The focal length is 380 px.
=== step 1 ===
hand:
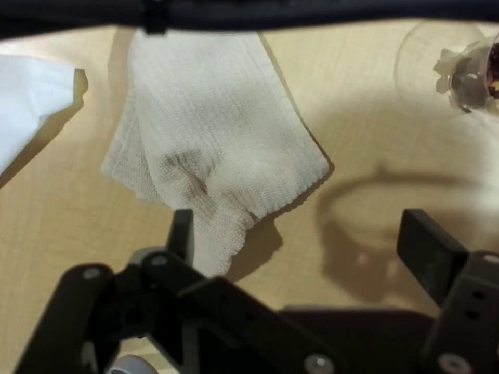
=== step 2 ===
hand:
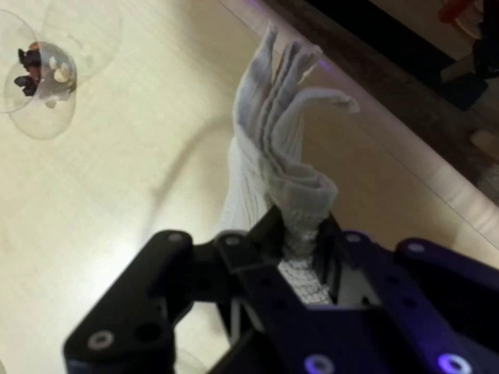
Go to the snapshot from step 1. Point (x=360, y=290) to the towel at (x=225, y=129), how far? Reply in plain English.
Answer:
As the crow flies, point (x=360, y=290) to the towel at (x=225, y=129) is 20.6 centimeters.
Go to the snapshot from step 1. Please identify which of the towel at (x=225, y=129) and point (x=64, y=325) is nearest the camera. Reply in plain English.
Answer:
Comparing the towel at (x=225, y=129) and point (x=64, y=325), the smaller distance from the camera belongs to point (x=64, y=325).
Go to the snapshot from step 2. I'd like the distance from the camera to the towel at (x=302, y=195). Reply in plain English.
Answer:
The camera sees the towel at (x=302, y=195) at a depth of 14.5 centimeters.
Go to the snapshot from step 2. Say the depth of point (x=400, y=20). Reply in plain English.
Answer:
Point (x=400, y=20) has a depth from the camera of 103.9 centimeters.
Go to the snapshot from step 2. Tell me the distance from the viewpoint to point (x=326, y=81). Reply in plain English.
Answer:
Point (x=326, y=81) has a depth from the camera of 33.4 centimeters.
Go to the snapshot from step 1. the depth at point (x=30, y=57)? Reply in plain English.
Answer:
The range from the camera to point (x=30, y=57) is 29.7 centimeters.
